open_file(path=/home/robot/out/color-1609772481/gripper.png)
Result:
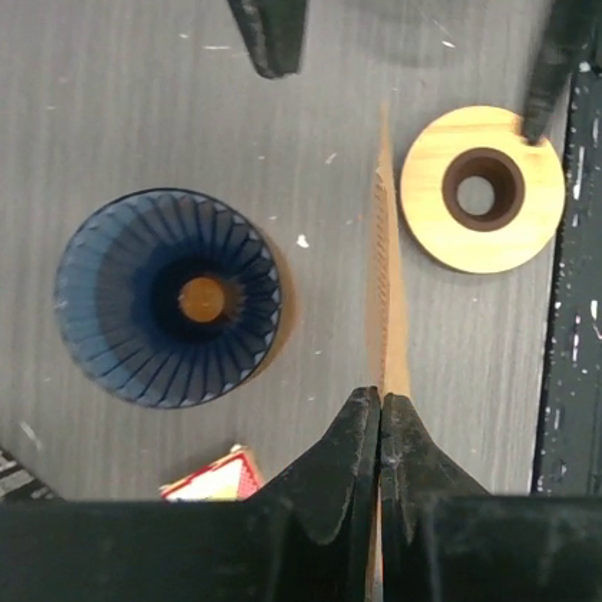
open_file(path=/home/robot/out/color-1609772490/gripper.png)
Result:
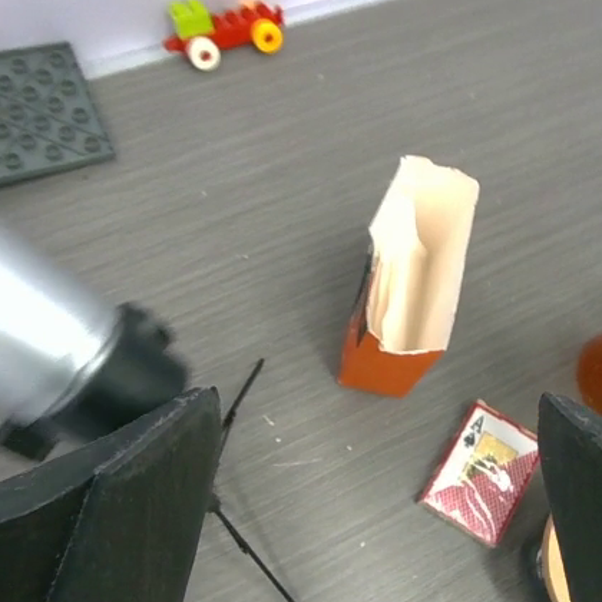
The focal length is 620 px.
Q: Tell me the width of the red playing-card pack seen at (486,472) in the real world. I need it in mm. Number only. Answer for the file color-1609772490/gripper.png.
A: 69
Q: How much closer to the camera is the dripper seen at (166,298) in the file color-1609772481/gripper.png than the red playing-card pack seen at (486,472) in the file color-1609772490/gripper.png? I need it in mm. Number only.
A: 151
